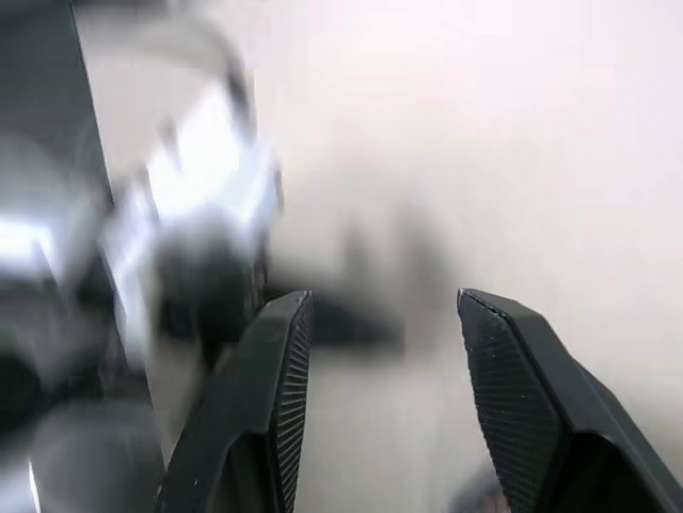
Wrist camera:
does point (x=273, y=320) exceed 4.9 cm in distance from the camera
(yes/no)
yes
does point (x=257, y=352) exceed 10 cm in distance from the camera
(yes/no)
no
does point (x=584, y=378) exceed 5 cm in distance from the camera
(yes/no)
yes
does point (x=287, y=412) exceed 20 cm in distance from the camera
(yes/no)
no
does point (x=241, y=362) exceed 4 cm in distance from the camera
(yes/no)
yes
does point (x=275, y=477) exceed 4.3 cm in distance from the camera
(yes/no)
yes
